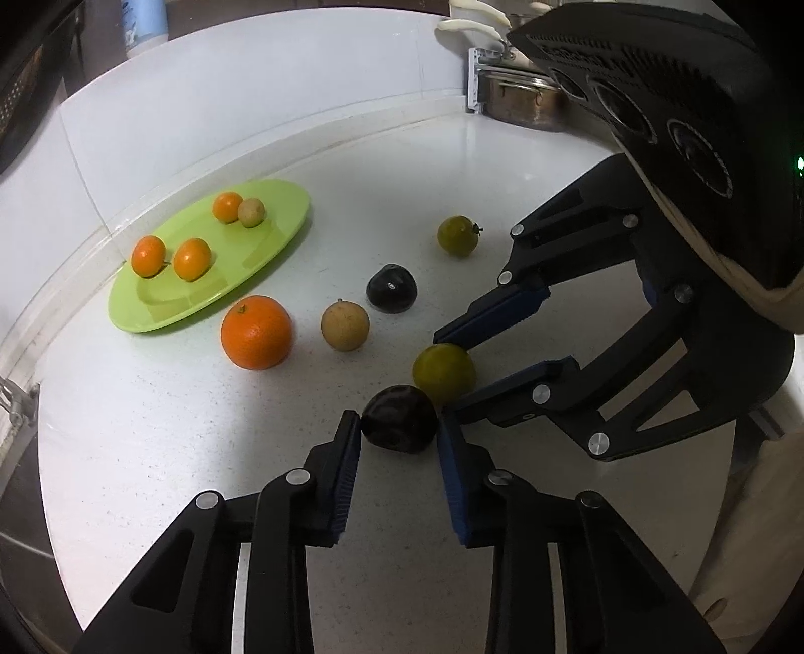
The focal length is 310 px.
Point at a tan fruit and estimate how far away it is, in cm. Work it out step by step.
Pixel: (344, 321)
Edge pixels: (327, 308), (362, 343)
Size in the image = sqrt((362 - 327)**2 + (343 - 308)**2) = 49 px
True size ~ 2.5 cm
Distance from the camera = focal length * true size / size in the image = 310 * 2.5 / 49 = 15.8 cm
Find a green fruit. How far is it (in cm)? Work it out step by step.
Pixel: (459, 235)
Edge pixels: (441, 222), (474, 248)
Size in the image = sqrt((474 - 441)**2 + (248 - 222)**2) = 42 px
True size ~ 2.8 cm
Distance from the camera = focal length * true size / size in the image = 310 * 2.8 / 42 = 20.7 cm
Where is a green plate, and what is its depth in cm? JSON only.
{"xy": [140, 305], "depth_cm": 18.8}
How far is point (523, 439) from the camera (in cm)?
12.8
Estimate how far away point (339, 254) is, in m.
0.218
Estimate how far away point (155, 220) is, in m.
0.269
